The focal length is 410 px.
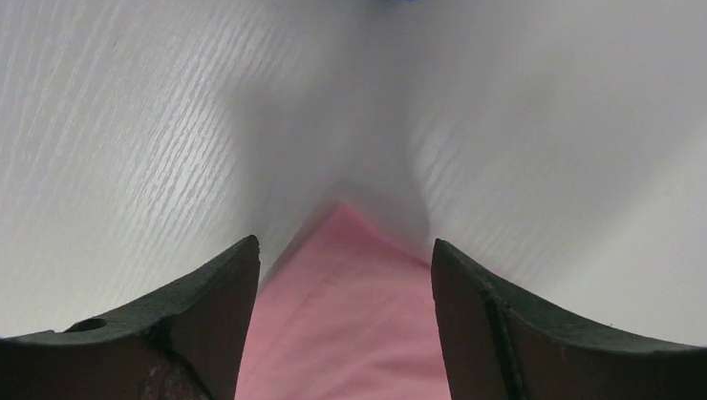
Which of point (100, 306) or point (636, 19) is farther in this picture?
point (100, 306)

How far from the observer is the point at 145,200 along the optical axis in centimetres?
14.5

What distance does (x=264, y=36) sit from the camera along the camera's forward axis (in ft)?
0.423

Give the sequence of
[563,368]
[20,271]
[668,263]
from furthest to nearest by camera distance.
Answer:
1. [668,263]
2. [20,271]
3. [563,368]

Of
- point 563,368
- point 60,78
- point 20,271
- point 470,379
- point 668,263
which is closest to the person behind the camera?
point 563,368

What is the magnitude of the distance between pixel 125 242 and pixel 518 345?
0.137m

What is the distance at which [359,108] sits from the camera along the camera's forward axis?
5.50 inches

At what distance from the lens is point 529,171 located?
0.505ft

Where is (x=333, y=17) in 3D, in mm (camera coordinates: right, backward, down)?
(-6, -129, -57)

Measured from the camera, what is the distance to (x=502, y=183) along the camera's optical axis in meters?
0.155

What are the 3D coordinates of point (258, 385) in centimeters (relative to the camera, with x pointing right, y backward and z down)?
(-4.2, -18.0, 8.1)

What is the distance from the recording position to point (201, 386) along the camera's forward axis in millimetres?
89

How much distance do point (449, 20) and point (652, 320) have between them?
6.39 inches

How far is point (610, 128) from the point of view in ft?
0.493

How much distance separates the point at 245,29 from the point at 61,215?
9.3 cm

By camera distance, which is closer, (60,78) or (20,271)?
(60,78)

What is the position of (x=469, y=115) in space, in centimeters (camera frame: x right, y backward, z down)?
(4.0, -14.4, -2.9)

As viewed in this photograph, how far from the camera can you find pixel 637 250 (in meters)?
0.172

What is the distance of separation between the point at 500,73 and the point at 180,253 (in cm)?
13.2

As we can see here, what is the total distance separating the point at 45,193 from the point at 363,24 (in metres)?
0.123

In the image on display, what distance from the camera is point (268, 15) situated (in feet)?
0.416

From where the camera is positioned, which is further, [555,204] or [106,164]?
[555,204]

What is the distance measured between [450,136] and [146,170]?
4.19 inches
